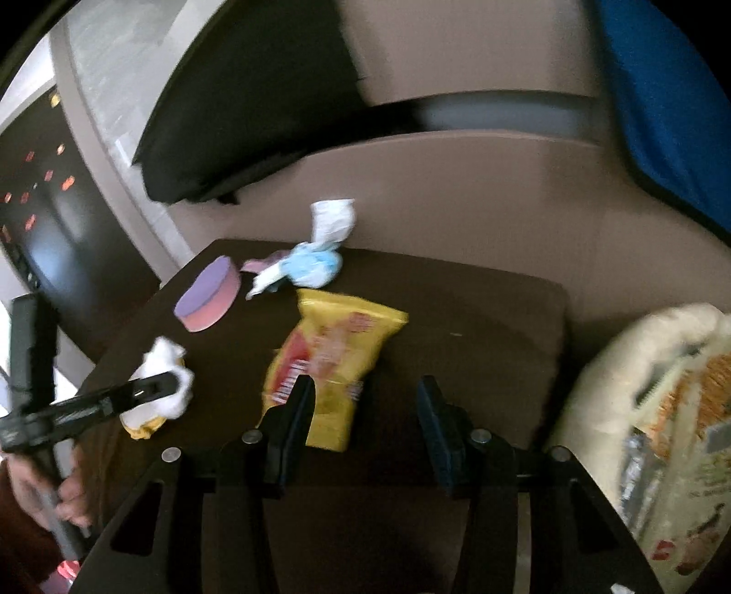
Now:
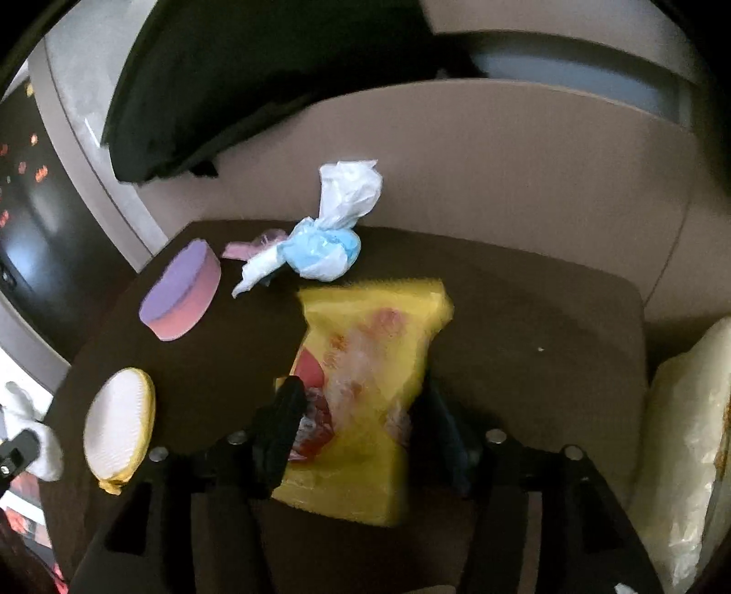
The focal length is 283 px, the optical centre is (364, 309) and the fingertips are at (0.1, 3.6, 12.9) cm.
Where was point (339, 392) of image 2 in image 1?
[319, 364]
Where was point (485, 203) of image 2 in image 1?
[429, 227]
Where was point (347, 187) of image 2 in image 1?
[331, 219]
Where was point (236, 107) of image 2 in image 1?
[250, 156]
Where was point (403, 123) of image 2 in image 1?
[367, 171]
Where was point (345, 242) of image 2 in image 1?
[329, 260]
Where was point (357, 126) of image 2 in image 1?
[336, 174]
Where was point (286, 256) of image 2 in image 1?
[286, 270]
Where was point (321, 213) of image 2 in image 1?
[312, 239]
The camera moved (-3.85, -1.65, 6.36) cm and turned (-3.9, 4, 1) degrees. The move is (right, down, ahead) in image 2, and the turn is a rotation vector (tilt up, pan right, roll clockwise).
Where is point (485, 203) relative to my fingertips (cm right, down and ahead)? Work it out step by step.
Same point in image 1: (429, 227)
Lens distortion: too large to triangulate
Depth ≈ 15.5 cm
Right of the camera ≈ 7.5 cm
Down from the camera ≈ -6.6 cm
From the fingertips = (right, down, depth) - fingertips = (7.5, -6.6, 15.5) - (0.1, 3.6, 12.9) = (7.4, -10.2, 2.6) cm
Would closing now pinch that exact spot? no
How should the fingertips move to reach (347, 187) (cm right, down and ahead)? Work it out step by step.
Same point in image 1: (331, 219)
Lens distortion: small
With the camera's turn undone = (331, 219) rotated by (3.9, -4, -1) degrees = (308, 197)
Parallax in x = 308 - 347 = -39 px
Pixels from centre = 308 - 364 = -56 px
Depth = (focal length × move right - pixels from centre × move ahead) / parallax = (283 × (-3.85) - (-56) × 6.36) / (-39) = (-1089.55 - (-356.16)) / (-39) = -733.39 / (-39) = 18.8 cm
Right of the camera ≈ -1.2 cm
Down from the camera ≈ -8.8 cm
From the fingertips = (right, down, depth) - fingertips = (-1.2, -8.8, 18.8) - (0.1, 3.6, 12.9) = (-1.3, -12.4, 5.9) cm
Would closing now pinch that exact spot? no
